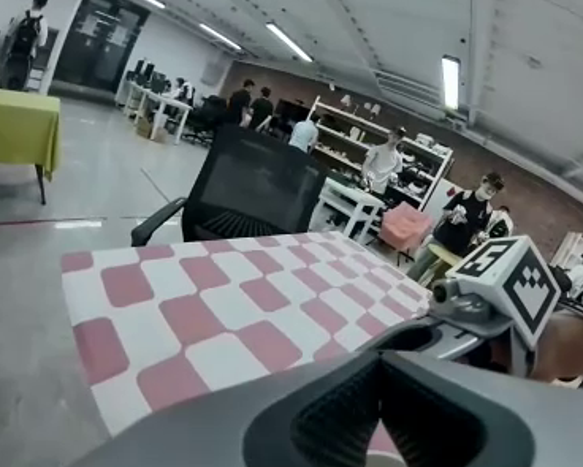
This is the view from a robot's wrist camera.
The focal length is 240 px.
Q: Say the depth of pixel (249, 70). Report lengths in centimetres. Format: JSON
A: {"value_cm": 568}
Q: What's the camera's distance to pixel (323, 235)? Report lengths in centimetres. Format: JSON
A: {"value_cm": 81}
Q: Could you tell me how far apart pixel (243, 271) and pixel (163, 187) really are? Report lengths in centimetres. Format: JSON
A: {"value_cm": 266}
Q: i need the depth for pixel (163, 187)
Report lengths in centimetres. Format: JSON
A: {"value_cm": 269}
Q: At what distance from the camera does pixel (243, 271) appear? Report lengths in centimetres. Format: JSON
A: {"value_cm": 47}
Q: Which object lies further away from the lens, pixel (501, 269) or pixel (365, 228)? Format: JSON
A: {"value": "pixel (365, 228)"}
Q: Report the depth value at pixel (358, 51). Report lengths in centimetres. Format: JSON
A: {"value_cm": 321}
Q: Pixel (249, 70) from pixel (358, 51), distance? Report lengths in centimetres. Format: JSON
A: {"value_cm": 348}
